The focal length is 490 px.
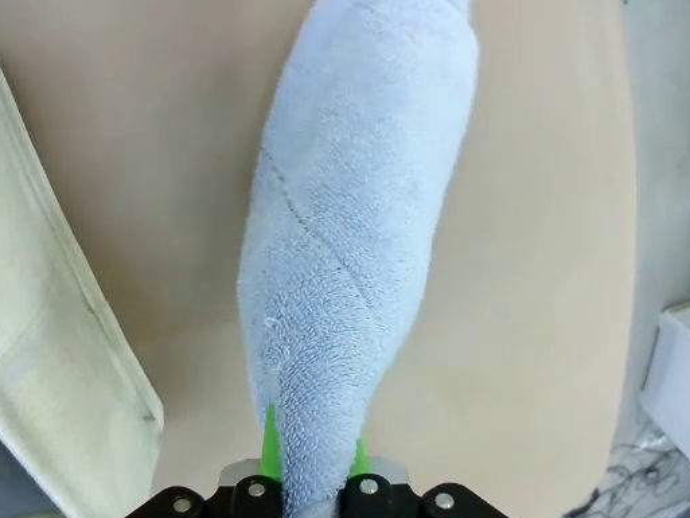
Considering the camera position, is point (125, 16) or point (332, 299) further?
point (125, 16)

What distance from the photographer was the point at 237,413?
318 mm

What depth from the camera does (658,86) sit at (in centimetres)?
127.4

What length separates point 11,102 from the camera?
0.20m

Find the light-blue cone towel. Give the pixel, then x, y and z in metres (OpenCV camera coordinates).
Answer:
(346, 254), at (0.000, -0.001, 0.138)

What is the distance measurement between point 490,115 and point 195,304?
20.9 centimetres

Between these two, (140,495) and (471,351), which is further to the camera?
(471,351)

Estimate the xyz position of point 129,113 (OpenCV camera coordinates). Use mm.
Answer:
(-112, -78, 232)

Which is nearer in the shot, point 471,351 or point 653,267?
point 471,351

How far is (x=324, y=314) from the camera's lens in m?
0.13

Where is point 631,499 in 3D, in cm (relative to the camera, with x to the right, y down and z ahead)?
(162.6, 130.2, 215.0)

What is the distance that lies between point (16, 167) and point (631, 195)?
392mm

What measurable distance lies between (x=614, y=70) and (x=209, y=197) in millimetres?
274

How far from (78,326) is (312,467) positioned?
16.9 centimetres

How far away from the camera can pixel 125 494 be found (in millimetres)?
208

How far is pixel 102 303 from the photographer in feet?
0.84

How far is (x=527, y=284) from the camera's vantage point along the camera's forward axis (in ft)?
1.07

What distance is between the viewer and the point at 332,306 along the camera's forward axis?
130 mm
